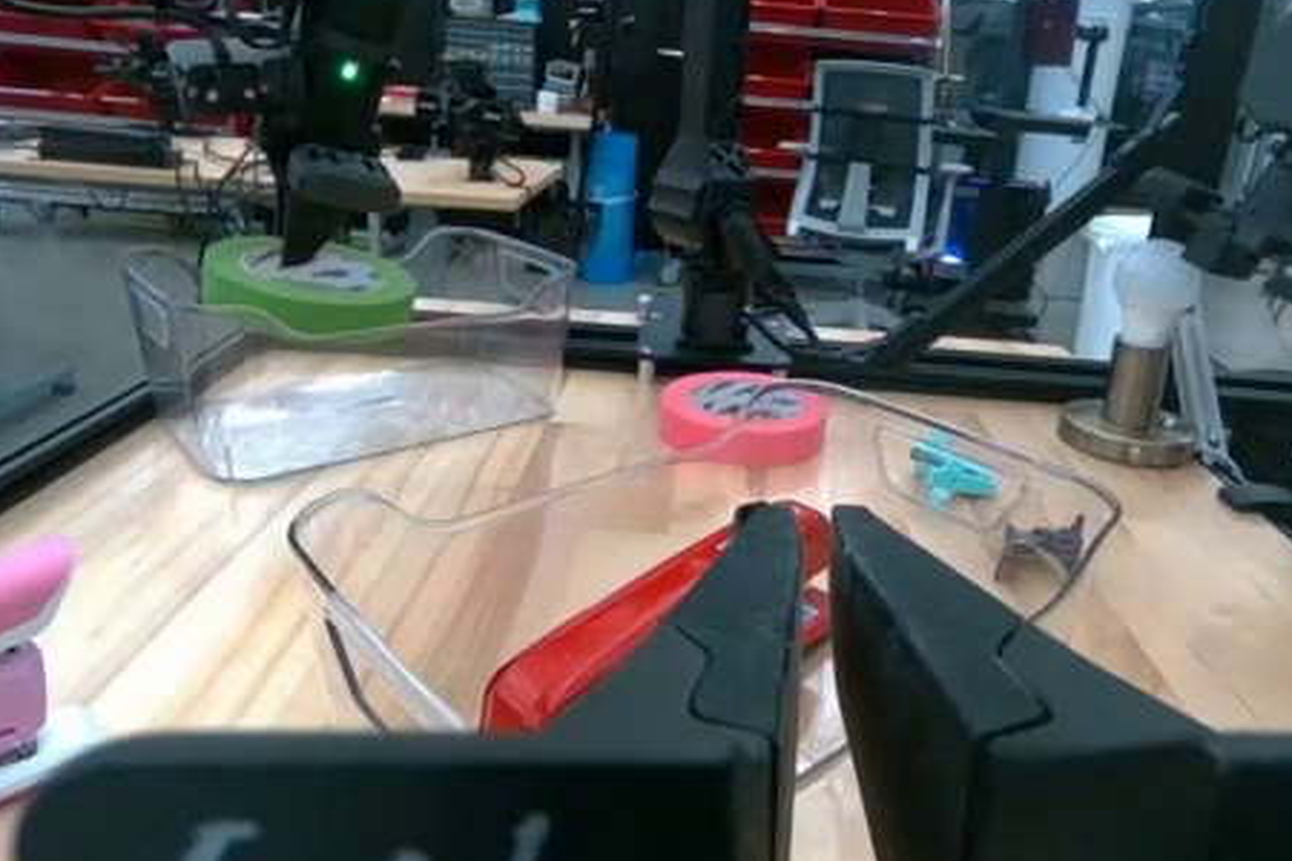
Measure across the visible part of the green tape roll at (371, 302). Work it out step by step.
Physical span ≈ 11.8 cm
Edges: (201, 276), (412, 299)
Span in the image = √((412 - 201)² + (299 - 276)²) = 212 px
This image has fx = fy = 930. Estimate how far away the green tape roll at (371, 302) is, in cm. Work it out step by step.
Distance from the camera = focal length · physical span / span in the image = 930 · 11.8 / 212 = 51.8 cm
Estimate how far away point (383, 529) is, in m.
0.493
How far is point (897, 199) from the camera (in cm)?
344.8
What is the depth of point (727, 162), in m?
0.712
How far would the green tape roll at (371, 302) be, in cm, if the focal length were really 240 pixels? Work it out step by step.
Distance from the camera = focal length · physical span / span in the image = 240 · 11.8 / 212 = 13.4 cm
